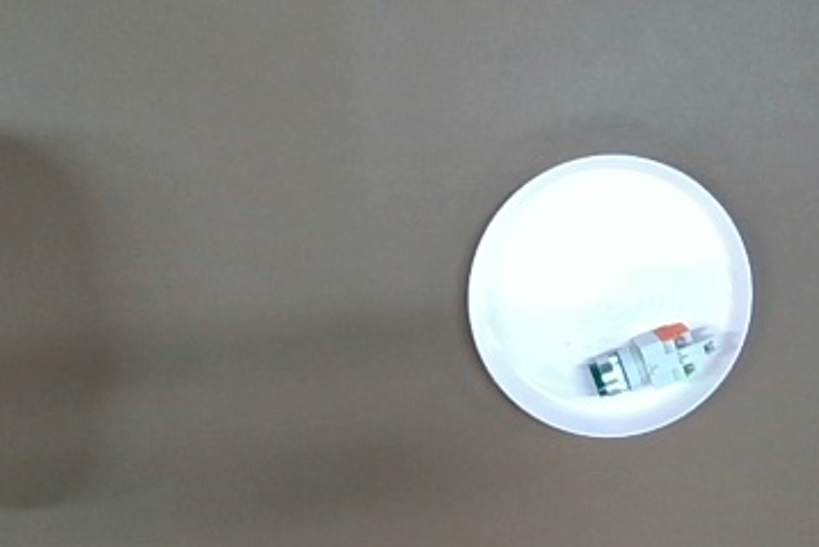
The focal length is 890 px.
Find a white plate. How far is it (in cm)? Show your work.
Position in the image: (614, 248)
Edge pixels: (470, 296), (751, 296)
Size in pixels = 751 − 470 = 281 px
Physical size ≈ 18.5 cm
Depth = focal length × physical size ÷ size in pixels = 890 × 18.5 ÷ 281 = 58.6 cm
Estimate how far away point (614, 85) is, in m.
0.571
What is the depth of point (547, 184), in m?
0.572
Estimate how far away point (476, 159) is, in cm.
57.8
